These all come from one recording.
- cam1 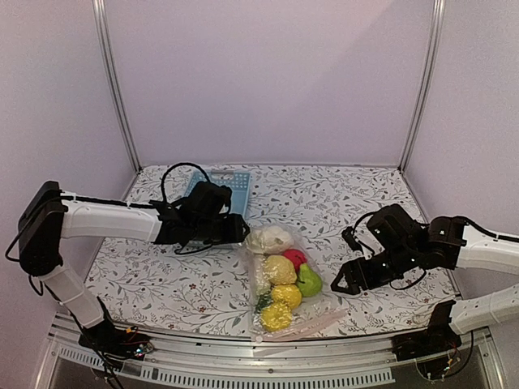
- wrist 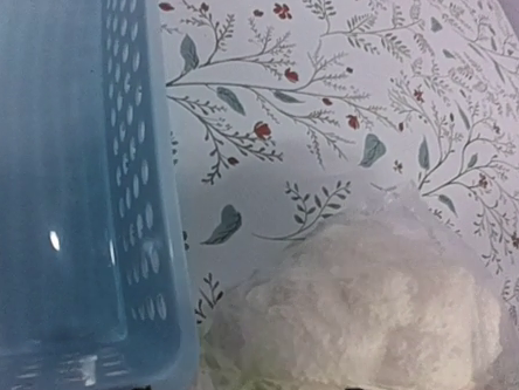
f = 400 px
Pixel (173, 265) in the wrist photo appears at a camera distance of 11.0 cm.
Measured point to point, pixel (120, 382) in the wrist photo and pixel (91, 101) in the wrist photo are 15.0 cm apart.
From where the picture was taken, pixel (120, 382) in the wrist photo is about 9.5 cm away.
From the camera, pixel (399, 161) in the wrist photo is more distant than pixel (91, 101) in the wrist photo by 9.9 cm.
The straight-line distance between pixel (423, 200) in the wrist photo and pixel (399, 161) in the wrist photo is 3.6 cm.
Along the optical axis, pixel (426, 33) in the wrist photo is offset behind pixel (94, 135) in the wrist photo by 18.5 cm.
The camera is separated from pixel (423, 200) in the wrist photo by 29.4 cm.
